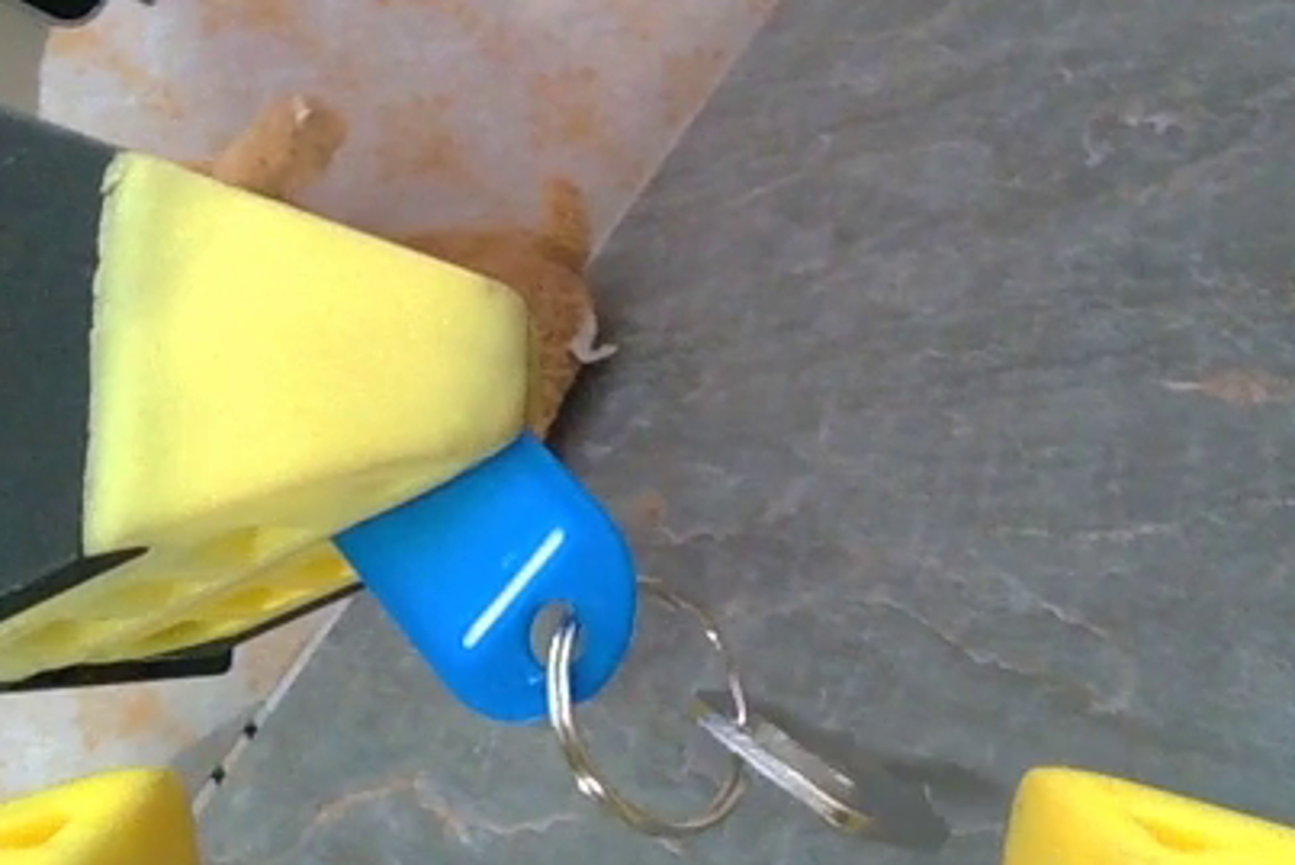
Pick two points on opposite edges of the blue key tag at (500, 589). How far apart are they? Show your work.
Actual span ~ 2.2 cm
Endpoints: (419, 651), (604, 512)
Apparent span = sqrt((604 - 419)**2 + (651 - 512)**2) = 231 px
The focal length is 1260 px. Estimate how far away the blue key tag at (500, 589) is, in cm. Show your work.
Depth = focal length * actual span / apparent span = 1260 * 2.2 / 231 = 12.0 cm
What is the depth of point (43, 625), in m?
0.119
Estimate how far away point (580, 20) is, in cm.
74.8
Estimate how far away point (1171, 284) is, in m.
0.405
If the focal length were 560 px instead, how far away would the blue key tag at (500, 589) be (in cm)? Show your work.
Depth = focal length * actual span / apparent span = 560 * 2.2 / 231 = 5.3 cm
